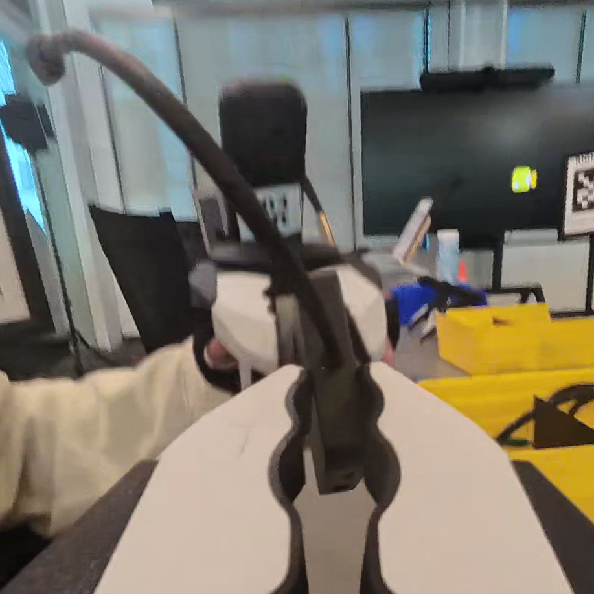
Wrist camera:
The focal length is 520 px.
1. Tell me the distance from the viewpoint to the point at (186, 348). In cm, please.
Somewhere near 42.7 cm.
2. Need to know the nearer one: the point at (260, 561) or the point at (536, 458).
The point at (260, 561) is closest.
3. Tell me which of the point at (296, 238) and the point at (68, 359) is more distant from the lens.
It's the point at (68, 359).
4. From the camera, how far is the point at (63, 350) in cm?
Its depth is about 464.0 cm.
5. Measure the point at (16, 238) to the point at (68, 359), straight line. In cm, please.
~419.6 cm
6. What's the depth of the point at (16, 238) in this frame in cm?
Its depth is about 69.6 cm.
